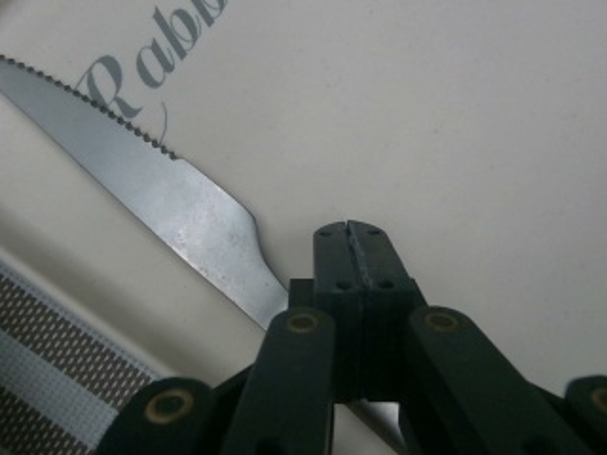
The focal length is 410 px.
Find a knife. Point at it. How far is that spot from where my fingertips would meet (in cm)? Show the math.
Where the fingertips would meet: at (348, 255), depth ≈ 11.4 cm
Knife: at (202, 222), depth ≈ 11.5 cm
Forward = object depth − fingertip depth = 11.5 − 11.4 = 0.1 cm
Right of the fingertips ≈ -4.1 cm
Down from the fingertips ≈ -0.9 cm
Straight-line distance = √(forward² + right² + down²) = √(0.1² + (-4.1)² + (-0.9)²) = 4.2 cm
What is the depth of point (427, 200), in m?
0.119
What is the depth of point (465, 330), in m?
0.069
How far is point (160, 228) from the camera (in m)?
0.114
